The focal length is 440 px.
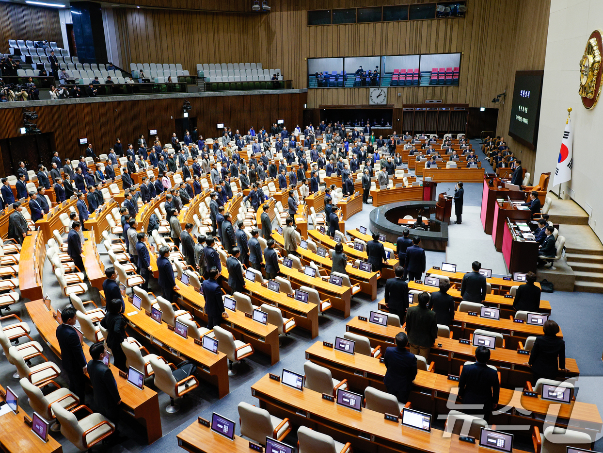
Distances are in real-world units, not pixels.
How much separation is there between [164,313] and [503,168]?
16.5 meters

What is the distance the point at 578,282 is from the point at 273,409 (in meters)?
7.71

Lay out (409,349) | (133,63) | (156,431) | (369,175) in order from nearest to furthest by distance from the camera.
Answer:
(156,431) < (409,349) < (369,175) < (133,63)

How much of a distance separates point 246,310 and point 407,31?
25.7 meters

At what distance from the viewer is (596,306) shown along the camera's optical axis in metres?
8.93

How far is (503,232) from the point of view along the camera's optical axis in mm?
11276

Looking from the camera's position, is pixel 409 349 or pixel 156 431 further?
pixel 409 349

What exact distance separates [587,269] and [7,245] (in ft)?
42.0

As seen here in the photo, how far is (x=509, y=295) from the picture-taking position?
8.11 metres

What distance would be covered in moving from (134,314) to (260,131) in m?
20.5

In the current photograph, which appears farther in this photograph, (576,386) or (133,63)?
(133,63)

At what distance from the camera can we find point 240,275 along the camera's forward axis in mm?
7722

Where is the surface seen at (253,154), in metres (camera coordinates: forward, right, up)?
(20.53, -2.23, 3.36)

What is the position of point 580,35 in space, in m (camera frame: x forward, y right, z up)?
(12.40, 7.71, 5.28)

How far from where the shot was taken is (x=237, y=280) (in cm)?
783

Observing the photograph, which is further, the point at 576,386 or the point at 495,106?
the point at 495,106

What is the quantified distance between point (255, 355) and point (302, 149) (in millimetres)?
16663

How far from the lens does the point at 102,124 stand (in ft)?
63.2

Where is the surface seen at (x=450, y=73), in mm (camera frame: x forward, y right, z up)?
(27986, 9347, 9619)

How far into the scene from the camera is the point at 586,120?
11.7 metres

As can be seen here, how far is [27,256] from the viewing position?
859 centimetres

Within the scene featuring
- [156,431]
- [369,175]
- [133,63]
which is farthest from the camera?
[133,63]

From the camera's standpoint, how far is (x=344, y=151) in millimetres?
22451
